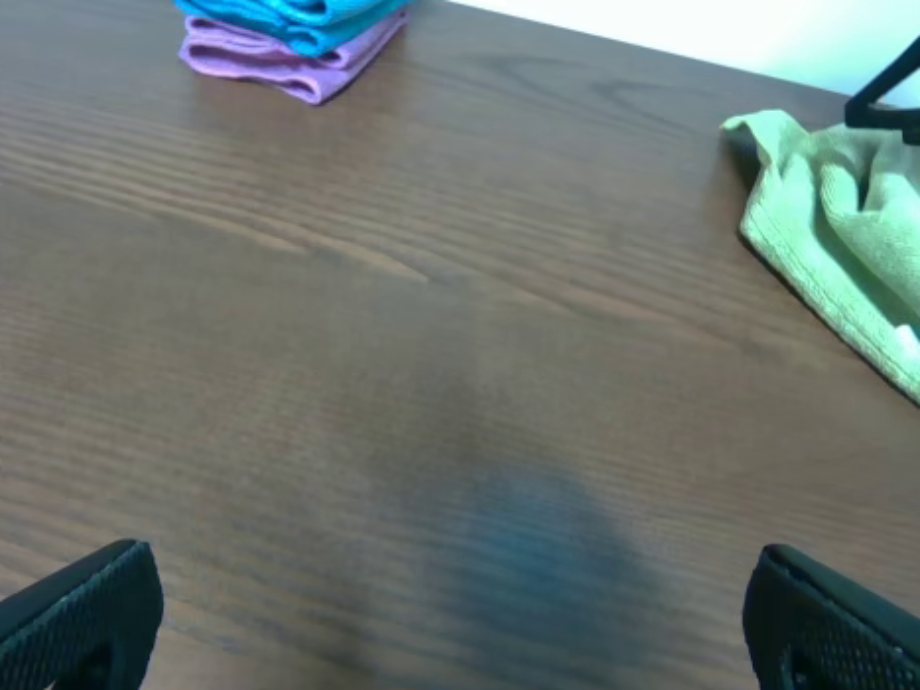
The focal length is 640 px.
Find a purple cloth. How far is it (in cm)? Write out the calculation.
Pixel: (227, 52)
Opposite edges: (188, 64), (375, 55)
Apparent size = √((375 − 188)² + (64 − 55)²) = 187 px
Real size ≈ 12.4 cm
Distance from the camera = focal length × real size ÷ apparent size = 640 × 12.4 ÷ 187 = 42.4 cm
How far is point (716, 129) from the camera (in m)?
0.478
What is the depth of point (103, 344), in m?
0.265
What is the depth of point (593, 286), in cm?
33.7
